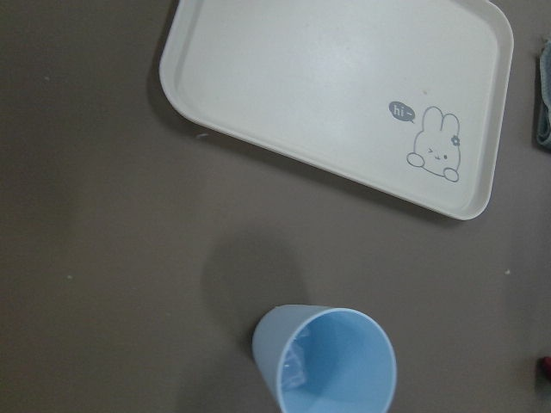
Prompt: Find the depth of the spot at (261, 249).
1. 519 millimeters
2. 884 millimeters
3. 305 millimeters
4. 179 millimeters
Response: 3

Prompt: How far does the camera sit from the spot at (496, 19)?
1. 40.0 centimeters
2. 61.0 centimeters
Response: 1

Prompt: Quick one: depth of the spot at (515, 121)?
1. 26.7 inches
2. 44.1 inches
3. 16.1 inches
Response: 3

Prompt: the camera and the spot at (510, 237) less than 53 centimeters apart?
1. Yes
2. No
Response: 1

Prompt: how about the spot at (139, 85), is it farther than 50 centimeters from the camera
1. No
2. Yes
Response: 1

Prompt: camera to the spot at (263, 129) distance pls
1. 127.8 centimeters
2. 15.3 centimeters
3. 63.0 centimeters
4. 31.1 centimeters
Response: 4

